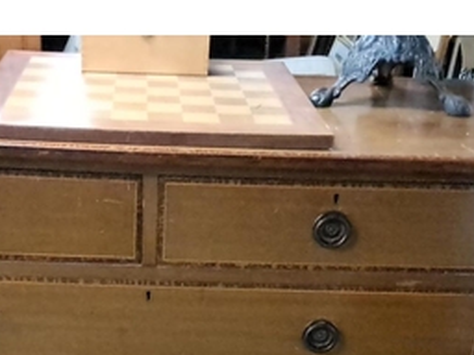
The drawer near [137, 330] appears at a camera distance of 175 centimeters.
